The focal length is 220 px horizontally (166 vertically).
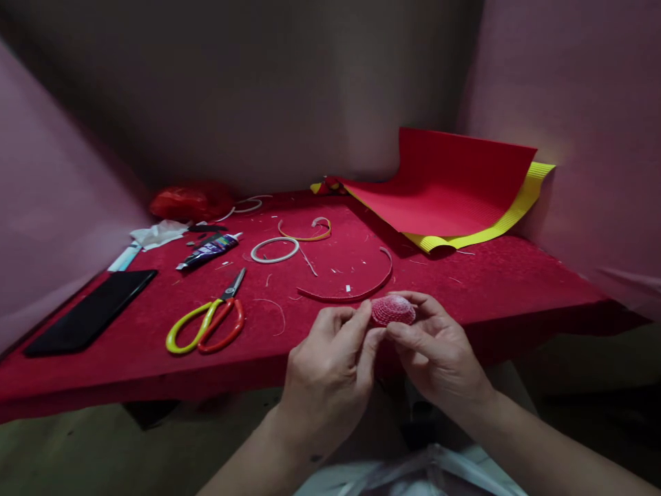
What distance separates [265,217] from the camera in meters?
0.554

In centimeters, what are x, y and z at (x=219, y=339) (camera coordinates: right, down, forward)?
(-13.2, 14.9, 29.0)

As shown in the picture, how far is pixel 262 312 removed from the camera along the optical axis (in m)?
0.317

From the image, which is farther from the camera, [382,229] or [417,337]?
[382,229]

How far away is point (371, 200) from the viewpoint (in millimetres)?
535

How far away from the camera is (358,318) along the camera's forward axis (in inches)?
7.46

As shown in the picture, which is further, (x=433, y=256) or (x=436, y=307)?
(x=433, y=256)

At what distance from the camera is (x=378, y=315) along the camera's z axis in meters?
0.192

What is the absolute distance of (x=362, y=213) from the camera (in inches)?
20.11

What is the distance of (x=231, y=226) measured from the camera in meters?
0.536

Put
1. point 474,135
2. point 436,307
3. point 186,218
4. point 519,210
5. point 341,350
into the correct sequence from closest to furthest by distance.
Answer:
point 341,350 → point 436,307 → point 519,210 → point 474,135 → point 186,218

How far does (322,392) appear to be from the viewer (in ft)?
0.461

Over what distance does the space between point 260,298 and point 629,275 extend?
1.556 ft

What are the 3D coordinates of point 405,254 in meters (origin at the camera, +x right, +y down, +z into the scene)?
(0.130, 0.014, 0.362)

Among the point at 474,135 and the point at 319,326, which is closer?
the point at 319,326

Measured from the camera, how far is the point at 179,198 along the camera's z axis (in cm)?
52.0

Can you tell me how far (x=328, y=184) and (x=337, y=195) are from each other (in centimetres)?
6.3

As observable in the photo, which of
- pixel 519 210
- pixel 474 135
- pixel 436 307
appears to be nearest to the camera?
pixel 436 307

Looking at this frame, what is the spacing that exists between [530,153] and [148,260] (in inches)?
27.39

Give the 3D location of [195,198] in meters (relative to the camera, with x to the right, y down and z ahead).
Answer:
(-0.300, -0.149, 0.544)

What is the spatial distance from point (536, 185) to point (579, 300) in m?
0.224

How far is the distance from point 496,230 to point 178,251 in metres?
0.613

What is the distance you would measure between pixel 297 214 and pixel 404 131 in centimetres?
38.0
